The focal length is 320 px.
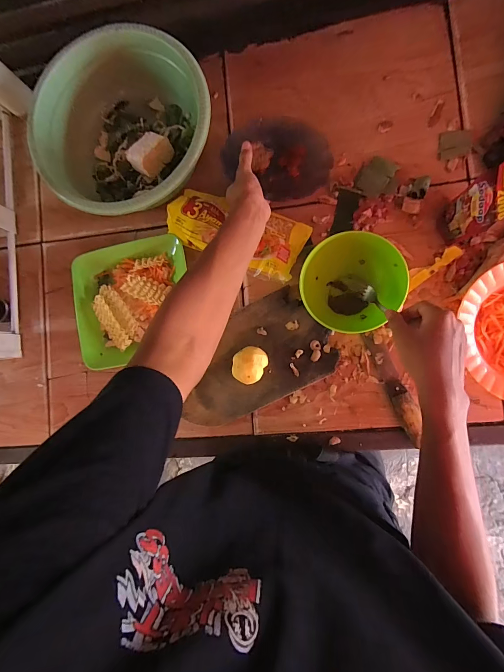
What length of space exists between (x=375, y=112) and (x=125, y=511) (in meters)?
0.690

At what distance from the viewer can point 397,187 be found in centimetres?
54.2

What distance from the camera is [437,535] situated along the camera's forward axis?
335 millimetres

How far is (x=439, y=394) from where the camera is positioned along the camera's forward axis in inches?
13.08

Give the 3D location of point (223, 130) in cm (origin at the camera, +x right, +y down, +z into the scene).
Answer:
(-5.3, -38.4, 59.0)

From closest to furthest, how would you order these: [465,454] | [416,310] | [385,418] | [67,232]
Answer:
[465,454]
[416,310]
[385,418]
[67,232]

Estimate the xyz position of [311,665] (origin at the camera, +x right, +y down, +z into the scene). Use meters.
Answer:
(0.032, 0.176, 0.168)

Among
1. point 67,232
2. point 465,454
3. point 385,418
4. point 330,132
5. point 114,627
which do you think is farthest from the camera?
point 67,232

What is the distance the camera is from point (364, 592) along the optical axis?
242 millimetres

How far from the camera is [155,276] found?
1.913 feet

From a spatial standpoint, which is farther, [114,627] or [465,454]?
[465,454]

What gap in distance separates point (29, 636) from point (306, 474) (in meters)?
0.329

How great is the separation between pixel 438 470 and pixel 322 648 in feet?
0.753

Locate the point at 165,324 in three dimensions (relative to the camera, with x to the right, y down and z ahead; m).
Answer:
(-0.079, -0.010, 0.289)

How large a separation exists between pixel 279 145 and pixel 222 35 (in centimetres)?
26.9

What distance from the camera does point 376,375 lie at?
524 mm

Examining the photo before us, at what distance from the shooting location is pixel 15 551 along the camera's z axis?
0.449 ft

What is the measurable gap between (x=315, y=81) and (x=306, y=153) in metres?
0.147

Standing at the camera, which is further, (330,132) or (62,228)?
(62,228)

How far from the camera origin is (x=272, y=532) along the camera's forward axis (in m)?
0.301

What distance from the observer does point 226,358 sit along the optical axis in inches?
21.56

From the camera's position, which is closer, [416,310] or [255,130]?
[416,310]

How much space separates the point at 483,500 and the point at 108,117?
1.785 metres
